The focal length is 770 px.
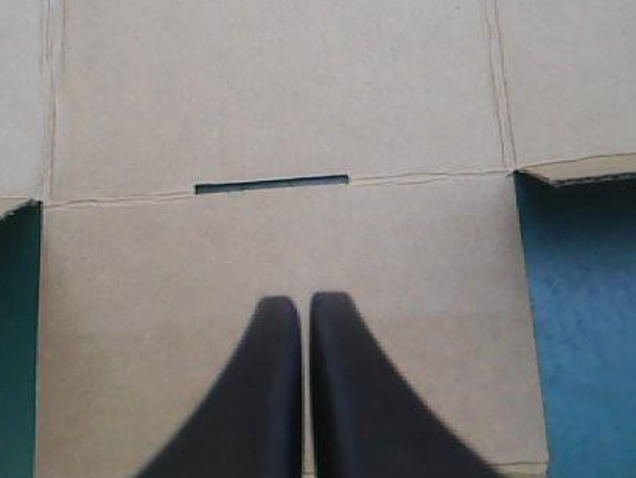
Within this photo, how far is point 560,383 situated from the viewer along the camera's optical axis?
277 mm

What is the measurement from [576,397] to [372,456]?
21.8 cm

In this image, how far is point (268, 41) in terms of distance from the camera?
0.988 feet

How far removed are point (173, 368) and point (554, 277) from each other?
14.1 cm

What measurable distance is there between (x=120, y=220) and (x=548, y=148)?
0.540ft

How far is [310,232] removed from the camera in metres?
0.291

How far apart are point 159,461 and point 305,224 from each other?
0.216 metres

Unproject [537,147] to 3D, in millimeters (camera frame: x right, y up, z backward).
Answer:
(82, 34, -289)

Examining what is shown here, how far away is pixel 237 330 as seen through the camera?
28.8 cm

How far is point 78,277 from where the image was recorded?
0.967ft

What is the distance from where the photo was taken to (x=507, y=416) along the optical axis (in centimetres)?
27.8

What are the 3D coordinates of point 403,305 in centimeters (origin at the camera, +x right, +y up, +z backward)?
(3.1, -2.4, -28.5)

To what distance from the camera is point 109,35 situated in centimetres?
30.7

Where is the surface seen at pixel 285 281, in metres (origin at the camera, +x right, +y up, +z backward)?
(-0.012, -0.015, -0.289)

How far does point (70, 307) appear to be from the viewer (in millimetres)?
293

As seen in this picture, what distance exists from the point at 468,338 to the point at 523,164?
0.067 m

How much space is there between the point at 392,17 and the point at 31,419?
203mm

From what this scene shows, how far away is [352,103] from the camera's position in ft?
0.971
